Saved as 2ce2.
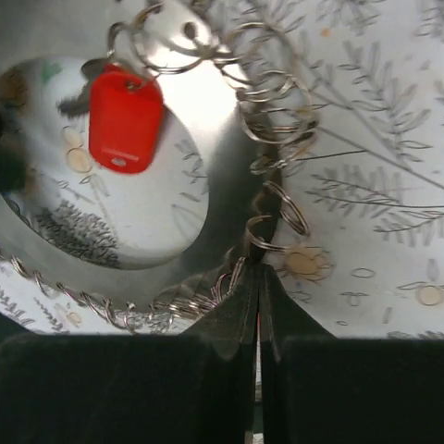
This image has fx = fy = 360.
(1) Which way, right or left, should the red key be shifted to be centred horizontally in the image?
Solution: right
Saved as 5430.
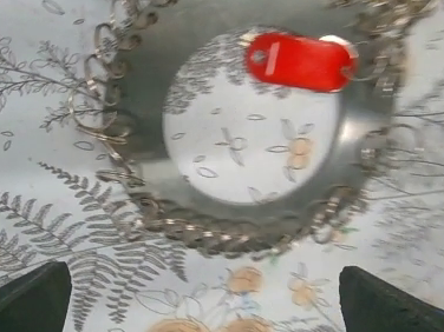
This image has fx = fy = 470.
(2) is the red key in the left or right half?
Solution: right
